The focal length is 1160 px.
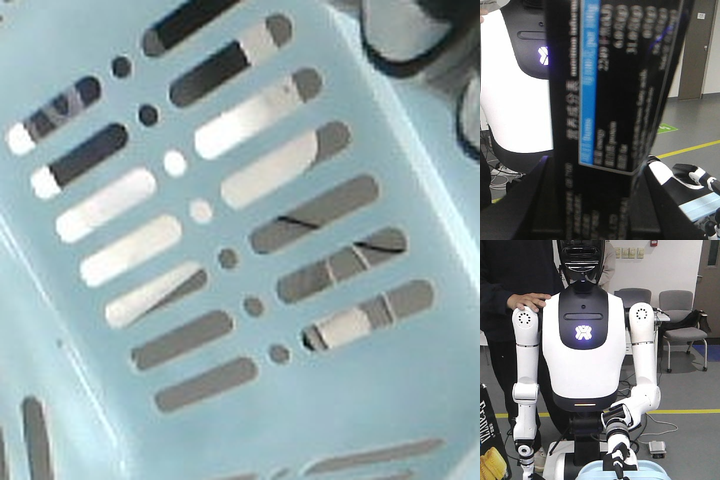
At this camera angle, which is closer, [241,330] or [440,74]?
[440,74]

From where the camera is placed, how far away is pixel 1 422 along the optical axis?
0.378m

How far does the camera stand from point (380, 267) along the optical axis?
34.4cm

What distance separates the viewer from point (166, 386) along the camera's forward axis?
397mm

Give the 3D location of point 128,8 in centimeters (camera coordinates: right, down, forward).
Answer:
(-3.4, -7.0, 35.5)

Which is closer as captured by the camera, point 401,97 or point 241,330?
point 401,97

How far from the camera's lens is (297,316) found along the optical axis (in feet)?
1.204

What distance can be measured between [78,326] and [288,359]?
79mm

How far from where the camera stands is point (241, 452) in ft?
1.235

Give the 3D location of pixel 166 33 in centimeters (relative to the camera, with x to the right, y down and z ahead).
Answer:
(-2.3, -6.2, 35.8)

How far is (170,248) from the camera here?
15.05 inches

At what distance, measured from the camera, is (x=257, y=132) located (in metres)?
0.359

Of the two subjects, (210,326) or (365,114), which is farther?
(210,326)

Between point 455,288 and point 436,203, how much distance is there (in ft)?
0.081

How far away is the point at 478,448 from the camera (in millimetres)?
313

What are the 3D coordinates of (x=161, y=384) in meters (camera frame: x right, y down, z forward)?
(-0.027, 0.050, 0.398)

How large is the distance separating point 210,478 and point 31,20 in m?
0.157

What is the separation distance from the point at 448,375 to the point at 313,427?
4.8cm

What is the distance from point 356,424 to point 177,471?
7.3cm

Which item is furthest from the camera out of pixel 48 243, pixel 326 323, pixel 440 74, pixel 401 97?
pixel 48 243

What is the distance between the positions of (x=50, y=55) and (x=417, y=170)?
0.124m

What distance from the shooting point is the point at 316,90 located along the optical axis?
1.121 ft

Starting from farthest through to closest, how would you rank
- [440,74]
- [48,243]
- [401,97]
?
[48,243] → [401,97] → [440,74]
